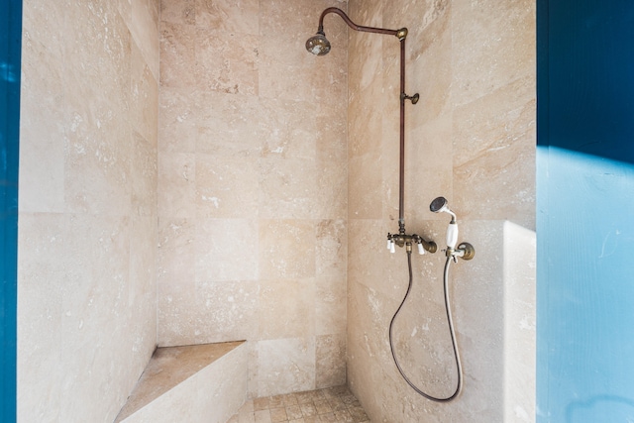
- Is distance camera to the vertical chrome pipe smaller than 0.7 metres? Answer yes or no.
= No
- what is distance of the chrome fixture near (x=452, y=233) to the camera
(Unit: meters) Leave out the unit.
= 1.40
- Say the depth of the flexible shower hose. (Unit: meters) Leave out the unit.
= 1.46
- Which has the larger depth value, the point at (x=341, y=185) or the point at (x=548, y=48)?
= point at (x=341, y=185)
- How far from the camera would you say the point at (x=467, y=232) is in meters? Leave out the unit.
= 1.45
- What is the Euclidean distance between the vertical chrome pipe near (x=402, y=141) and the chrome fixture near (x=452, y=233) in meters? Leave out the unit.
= 0.62
